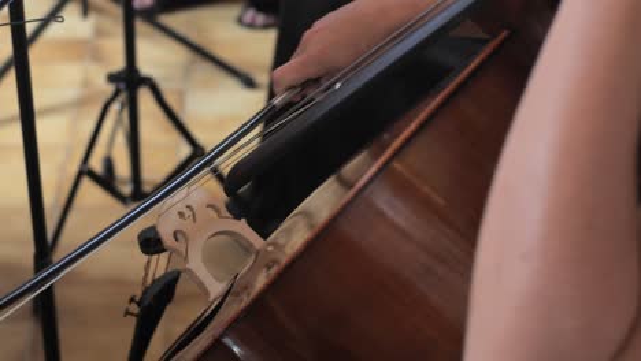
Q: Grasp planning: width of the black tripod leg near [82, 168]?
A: 1.7 cm
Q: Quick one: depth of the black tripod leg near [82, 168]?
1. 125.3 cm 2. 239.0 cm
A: 2
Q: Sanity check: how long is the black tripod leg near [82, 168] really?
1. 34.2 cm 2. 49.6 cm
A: 1
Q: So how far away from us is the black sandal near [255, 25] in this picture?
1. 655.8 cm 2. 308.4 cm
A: 2
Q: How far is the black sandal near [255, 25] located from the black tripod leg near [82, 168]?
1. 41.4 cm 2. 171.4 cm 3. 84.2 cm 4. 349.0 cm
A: 3
